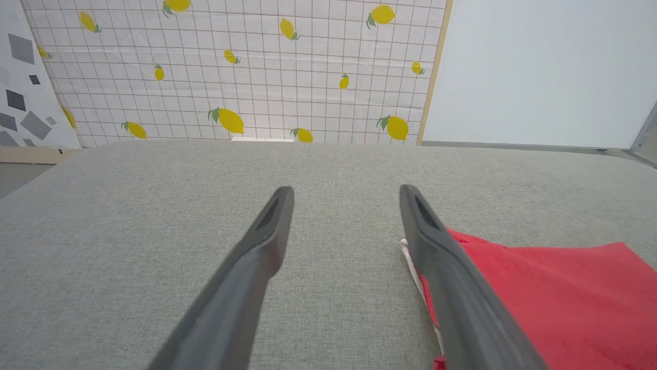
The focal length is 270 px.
Camera distance of the garment at (562, 306)?
1: 176 mm
2: 106 mm
3: 63 mm
1
Estimate the real-world distance between the spot at (51, 250) and the garment at (562, 306).
1: 162 mm
2: 260 mm
3: 419 mm
3
The spot at (453, 10) further away than the spot at (530, 103)?
1: Yes
2: No
2
What's the distance from my viewpoint to the spot at (237, 108)?
1: 3162 mm
2: 922 mm
3: 5857 mm
4: 1707 mm
2
Give the depth of the spot at (143, 311) relative to the camera.
1: 134 mm
2: 197 mm
2
Which of these two is further from the camera: the spot at (291, 56), the spot at (51, 250)?
1: the spot at (51, 250)
2: the spot at (291, 56)
2
